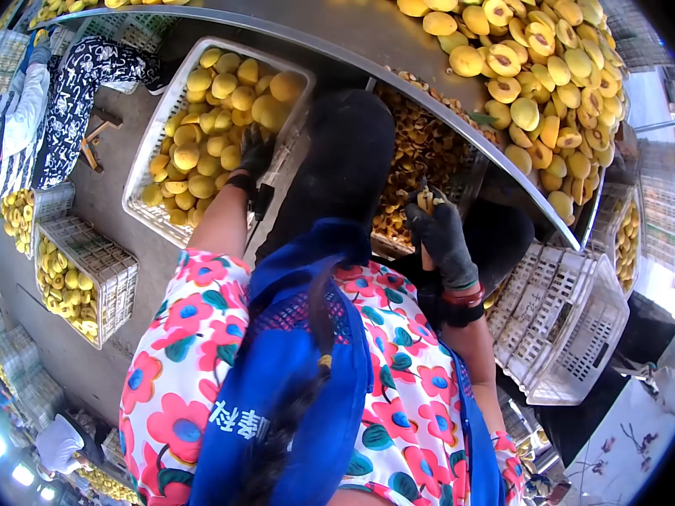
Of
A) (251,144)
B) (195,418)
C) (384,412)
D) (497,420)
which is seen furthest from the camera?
(251,144)

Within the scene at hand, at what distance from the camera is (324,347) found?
0.653ft

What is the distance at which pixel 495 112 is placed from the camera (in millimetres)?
379

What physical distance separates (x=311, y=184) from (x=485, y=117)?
1.203 ft

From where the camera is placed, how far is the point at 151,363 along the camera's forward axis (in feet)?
0.459

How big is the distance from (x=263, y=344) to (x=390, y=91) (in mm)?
660

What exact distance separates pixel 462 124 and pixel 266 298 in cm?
40.5

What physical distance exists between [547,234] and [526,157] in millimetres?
664

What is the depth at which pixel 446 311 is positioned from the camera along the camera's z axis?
0.356 meters

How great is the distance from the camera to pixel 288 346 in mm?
193

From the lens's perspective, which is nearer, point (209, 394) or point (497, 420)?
point (209, 394)

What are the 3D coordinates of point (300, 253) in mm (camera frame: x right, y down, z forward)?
(-55, 0, 388)

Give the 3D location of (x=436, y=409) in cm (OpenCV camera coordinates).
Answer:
(9.5, 14.6, 19.9)

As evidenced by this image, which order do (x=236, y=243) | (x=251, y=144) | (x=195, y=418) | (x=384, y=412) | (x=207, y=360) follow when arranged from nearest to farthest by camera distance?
1. (x=195, y=418)
2. (x=207, y=360)
3. (x=384, y=412)
4. (x=236, y=243)
5. (x=251, y=144)

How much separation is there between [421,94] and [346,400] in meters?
0.422

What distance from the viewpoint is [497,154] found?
1.229 feet

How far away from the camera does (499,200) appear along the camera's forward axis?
0.896 metres

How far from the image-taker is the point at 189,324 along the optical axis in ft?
0.612

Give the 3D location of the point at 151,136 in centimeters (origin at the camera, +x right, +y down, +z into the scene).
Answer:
(-48.5, -30.8, 50.3)

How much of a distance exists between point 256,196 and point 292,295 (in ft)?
0.840

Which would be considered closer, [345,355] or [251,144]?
[345,355]

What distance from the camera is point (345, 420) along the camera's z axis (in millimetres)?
155

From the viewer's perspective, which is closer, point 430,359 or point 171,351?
point 171,351
